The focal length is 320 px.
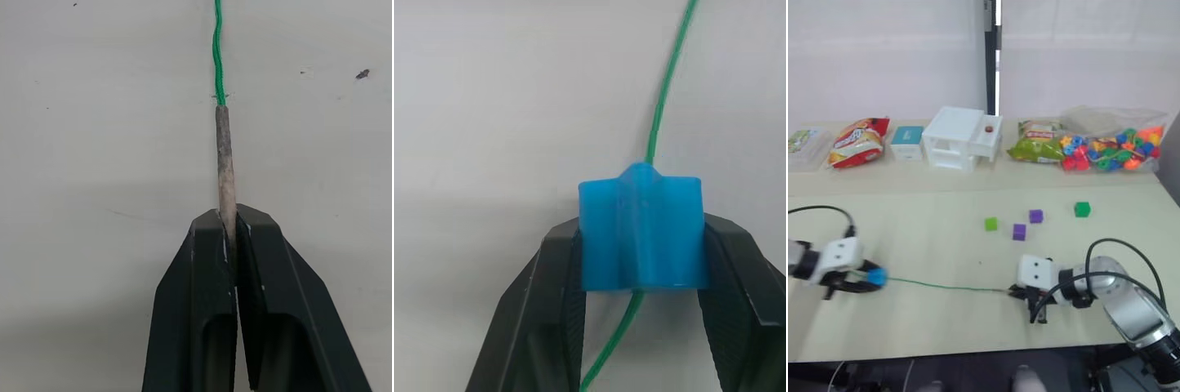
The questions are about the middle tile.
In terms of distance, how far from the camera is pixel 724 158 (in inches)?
4.24

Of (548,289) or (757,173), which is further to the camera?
(757,173)

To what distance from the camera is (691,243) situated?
7.7cm

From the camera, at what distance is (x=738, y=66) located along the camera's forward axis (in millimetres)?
114

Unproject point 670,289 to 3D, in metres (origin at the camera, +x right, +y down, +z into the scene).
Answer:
(0.019, 0.022, 0.075)

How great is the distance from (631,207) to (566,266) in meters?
0.021

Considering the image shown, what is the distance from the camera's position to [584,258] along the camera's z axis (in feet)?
0.274

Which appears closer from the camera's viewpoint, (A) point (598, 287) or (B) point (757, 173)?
(A) point (598, 287)

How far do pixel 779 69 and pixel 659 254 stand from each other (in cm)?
9.0

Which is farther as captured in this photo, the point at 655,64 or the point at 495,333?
the point at 655,64

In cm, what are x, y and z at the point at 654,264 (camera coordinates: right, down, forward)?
(1.5, 1.5, 7.2)

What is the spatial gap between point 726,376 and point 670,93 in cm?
9.0

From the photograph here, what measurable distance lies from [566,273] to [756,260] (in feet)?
0.131

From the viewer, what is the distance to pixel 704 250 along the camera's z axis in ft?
0.256

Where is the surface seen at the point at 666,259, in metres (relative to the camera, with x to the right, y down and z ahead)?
(0.018, 0.015, 0.073)

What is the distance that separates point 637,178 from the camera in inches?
3.08

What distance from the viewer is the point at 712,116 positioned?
11.1cm

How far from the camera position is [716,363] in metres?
0.078

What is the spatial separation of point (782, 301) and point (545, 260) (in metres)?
0.048

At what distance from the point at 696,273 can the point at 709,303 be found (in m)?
0.011

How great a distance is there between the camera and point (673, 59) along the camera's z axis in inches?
4.46
